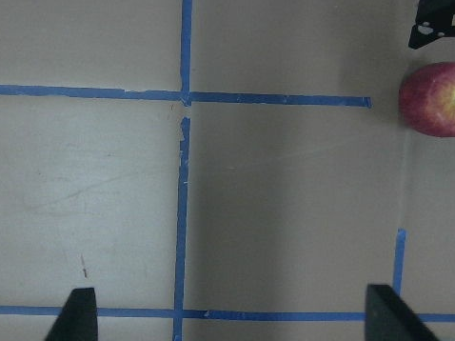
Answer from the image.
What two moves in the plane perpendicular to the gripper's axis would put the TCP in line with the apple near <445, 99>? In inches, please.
right by 8.5, then up by 2.5
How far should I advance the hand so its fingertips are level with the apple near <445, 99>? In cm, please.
25.2
